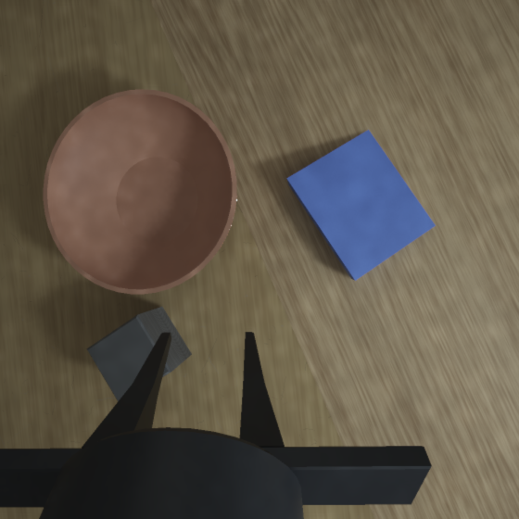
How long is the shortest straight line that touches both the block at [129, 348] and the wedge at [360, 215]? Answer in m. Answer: about 0.15 meters
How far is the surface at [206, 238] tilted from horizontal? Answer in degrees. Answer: about 39°
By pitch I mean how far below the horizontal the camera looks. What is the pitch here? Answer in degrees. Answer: about 83°
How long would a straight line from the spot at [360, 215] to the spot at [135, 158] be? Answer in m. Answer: about 0.19 meters
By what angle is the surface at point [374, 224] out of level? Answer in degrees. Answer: about 16°
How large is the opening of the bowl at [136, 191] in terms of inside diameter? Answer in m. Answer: about 0.15 meters
